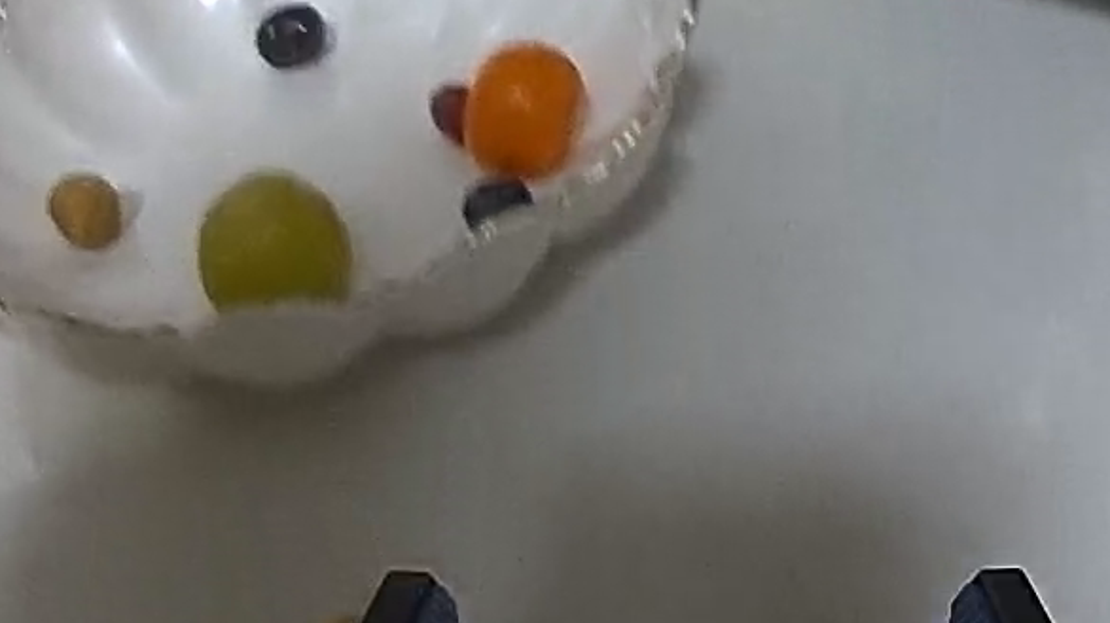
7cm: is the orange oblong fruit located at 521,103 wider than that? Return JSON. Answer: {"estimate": false}
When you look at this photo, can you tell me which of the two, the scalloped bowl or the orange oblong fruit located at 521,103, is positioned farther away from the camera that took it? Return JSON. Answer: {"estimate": "scalloped bowl"}
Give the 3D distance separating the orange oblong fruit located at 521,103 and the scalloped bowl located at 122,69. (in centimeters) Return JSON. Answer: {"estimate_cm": 19.3}
